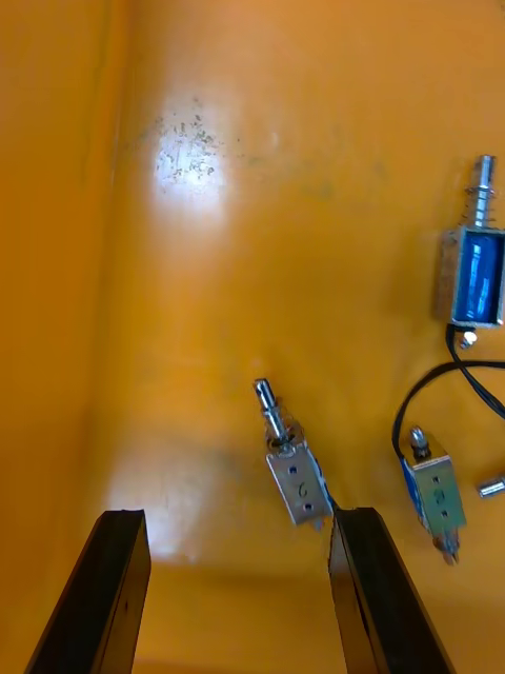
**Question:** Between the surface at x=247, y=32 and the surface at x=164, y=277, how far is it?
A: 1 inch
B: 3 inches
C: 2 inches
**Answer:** B: 3 inches

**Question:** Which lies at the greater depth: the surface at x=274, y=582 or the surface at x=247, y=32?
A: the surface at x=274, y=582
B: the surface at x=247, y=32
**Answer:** A: the surface at x=274, y=582

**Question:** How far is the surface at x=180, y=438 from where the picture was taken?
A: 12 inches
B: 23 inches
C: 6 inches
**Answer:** C: 6 inches

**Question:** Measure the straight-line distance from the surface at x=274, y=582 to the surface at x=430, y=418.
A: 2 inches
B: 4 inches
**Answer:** B: 4 inches

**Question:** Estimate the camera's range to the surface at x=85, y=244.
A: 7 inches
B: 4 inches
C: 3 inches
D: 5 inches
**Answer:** D: 5 inches

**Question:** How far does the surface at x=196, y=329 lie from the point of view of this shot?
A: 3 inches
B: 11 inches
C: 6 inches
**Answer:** C: 6 inches

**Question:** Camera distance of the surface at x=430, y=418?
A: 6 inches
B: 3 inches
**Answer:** A: 6 inches

